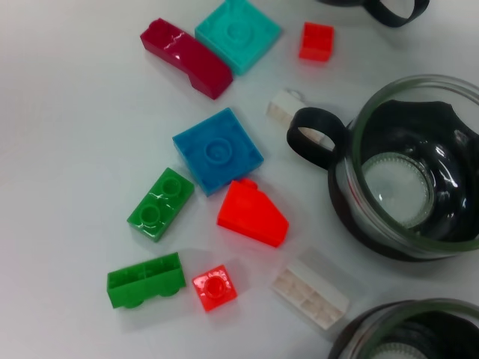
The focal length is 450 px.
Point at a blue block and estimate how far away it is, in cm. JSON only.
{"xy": [218, 152], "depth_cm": 21.6}
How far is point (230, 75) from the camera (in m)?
0.229
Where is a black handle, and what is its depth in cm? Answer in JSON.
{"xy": [319, 120], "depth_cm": 19.6}
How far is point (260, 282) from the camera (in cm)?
20.7
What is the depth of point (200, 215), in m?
0.214
